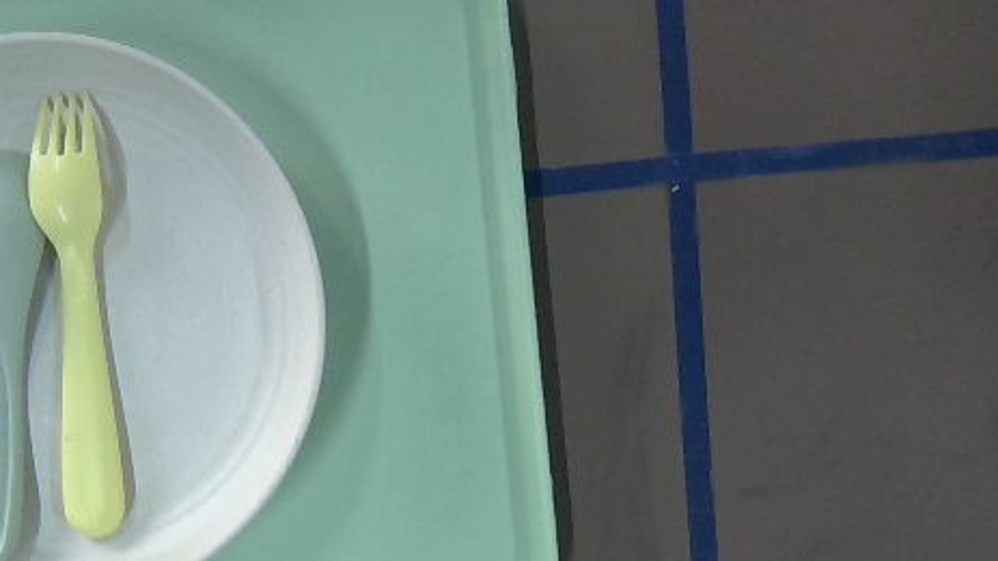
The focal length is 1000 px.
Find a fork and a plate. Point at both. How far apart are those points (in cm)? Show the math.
Fork: pixel (61, 178), depth ≈ 35.8 cm
Plate: pixel (210, 264), depth ≈ 36.7 cm
Difference in the image plane ≈ 5.9 cm
Depth difference = 36.7 - 35.8 = 0.9 cm
Straight-line distance = √(difference in the image plane² + depth difference²) = √(5.9² + 0.9²) = 6.0 cm
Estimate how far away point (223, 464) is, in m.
0.367
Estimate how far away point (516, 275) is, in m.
0.364
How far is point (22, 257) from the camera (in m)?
0.360
